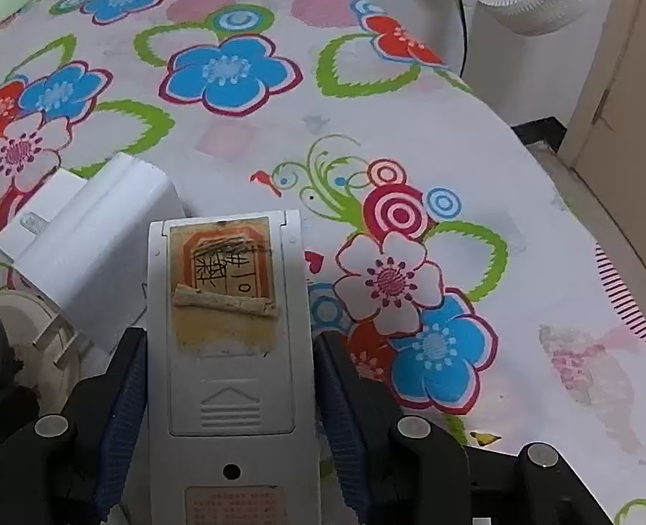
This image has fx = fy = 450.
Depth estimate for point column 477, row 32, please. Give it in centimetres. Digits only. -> 80.9
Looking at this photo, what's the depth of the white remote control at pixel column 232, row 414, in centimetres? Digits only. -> 10.4
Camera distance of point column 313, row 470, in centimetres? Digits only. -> 10.1
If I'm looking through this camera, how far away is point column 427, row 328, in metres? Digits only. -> 0.156
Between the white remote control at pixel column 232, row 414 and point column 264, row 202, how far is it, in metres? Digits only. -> 0.103
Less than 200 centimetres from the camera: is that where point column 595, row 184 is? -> yes
